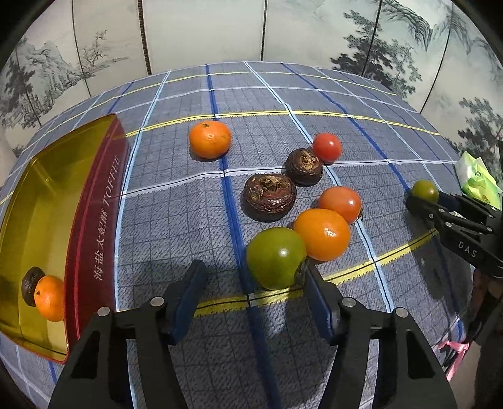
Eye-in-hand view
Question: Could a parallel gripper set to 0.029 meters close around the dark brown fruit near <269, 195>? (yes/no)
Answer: no

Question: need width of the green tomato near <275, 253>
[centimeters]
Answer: Around 3.0 centimeters across.

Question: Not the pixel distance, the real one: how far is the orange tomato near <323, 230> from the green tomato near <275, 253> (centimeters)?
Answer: 3.6 centimeters

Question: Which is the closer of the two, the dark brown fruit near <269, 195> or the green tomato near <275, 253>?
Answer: Going with the green tomato.

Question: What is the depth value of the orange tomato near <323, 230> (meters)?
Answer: Roughly 0.112 meters.

